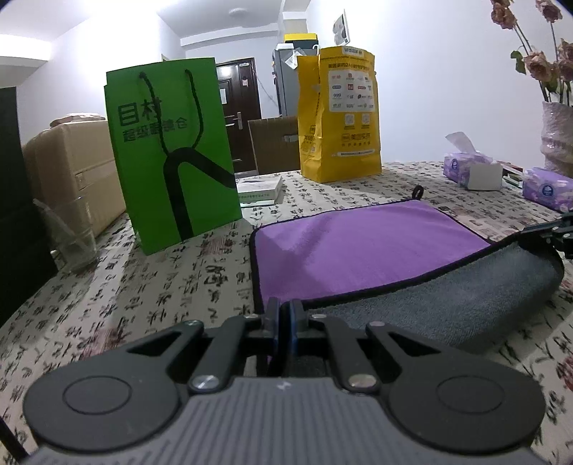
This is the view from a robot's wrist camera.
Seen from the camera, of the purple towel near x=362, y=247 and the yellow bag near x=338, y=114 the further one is the yellow bag.
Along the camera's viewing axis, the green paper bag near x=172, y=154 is 33.5 cm out.
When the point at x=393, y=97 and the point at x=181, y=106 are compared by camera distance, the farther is the point at x=393, y=97.
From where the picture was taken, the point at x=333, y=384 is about 5.8 cm away.
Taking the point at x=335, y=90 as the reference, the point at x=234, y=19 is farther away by 254.6 cm.
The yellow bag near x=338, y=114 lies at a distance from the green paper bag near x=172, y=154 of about 35.1 cm.
